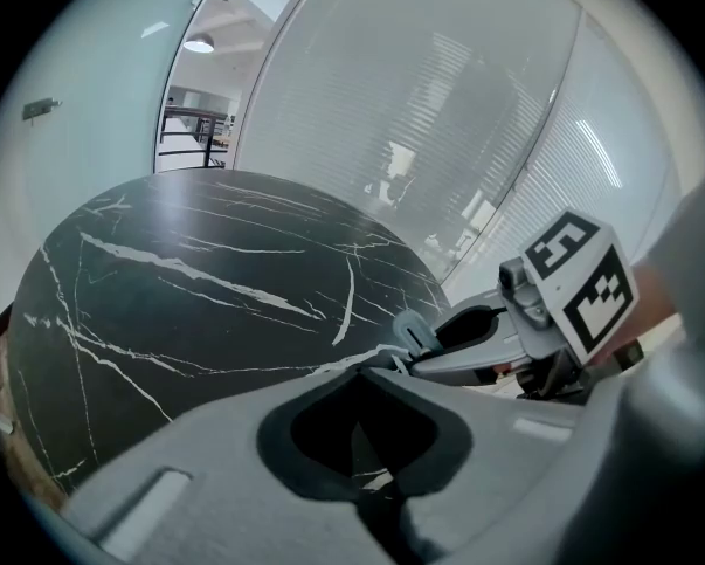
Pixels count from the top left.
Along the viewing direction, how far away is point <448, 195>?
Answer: I'd estimate 0.560 m.
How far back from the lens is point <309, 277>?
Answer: Somewhere near 0.233 m.
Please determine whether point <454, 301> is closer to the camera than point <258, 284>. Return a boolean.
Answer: False
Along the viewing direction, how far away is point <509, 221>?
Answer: Approximately 0.537 m.
